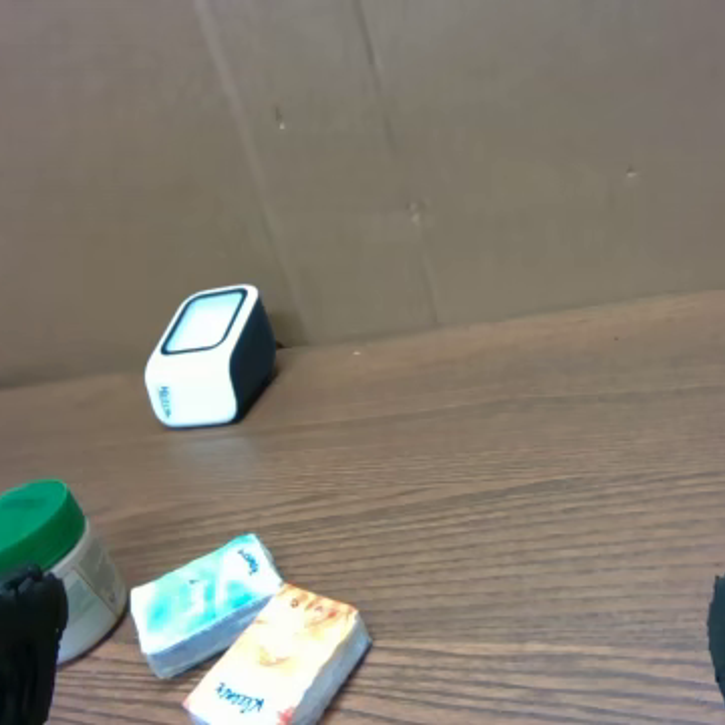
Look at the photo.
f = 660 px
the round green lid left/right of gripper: Left
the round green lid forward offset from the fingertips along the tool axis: 0.20 m
